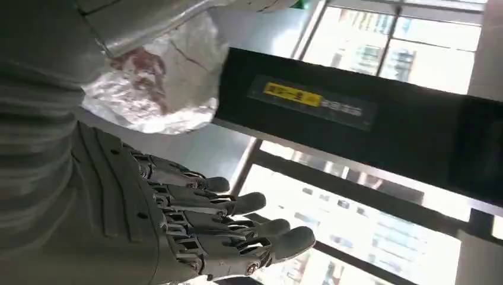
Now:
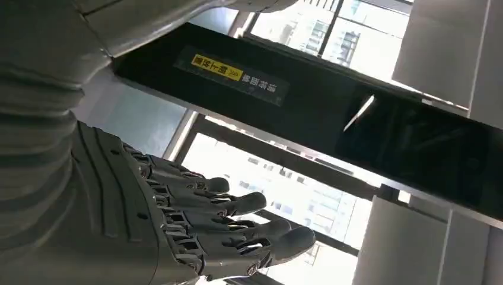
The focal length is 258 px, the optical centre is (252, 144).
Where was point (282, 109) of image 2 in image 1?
[372, 135]
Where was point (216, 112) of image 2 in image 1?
[295, 142]
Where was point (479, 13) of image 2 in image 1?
out of view
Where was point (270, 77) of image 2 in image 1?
[353, 100]
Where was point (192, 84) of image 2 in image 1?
[267, 113]
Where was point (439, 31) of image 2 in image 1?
out of view
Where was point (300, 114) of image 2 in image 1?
[394, 139]
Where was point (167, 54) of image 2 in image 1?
[239, 85]
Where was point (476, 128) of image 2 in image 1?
out of view
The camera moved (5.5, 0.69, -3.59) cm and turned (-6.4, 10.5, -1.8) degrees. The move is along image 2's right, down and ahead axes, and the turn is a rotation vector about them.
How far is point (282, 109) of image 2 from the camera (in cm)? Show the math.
In image 1: (372, 135)
Lens distortion: small
Corrected for the turn = (372, 135) rotated by (6.4, -10.5, 1.8) degrees = (320, 110)
Disparity in x = 320 - 282 = 38 px
Pixels from centre = 320 - 252 = 68 px
Depth = (focal length * move right - pixels from centre * move ahead) / disparity = (258 * 5.5 - 68 * (-3.59)) / 38 = (1419 - (-244.12)) / 38 = 1663.12 / 38 = 43.8 cm
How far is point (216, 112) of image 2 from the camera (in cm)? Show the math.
In image 1: (295, 142)
Lens distortion: small
Corrected for the turn = (295, 142) rotated by (6.4, -10.5, 1.8) degrees = (248, 114)
Disparity in x = 248 - 216 = 32 px
Pixels from centre = 248 - 252 = -4 px
Depth = (focal length * move right - pixels from centre * move ahead) / disparity = (258 * 5.5 - (-4) * (-3.59)) / 32 = (1419 - 14.36) / 32 = 1404.64 / 32 = 43.9 cm
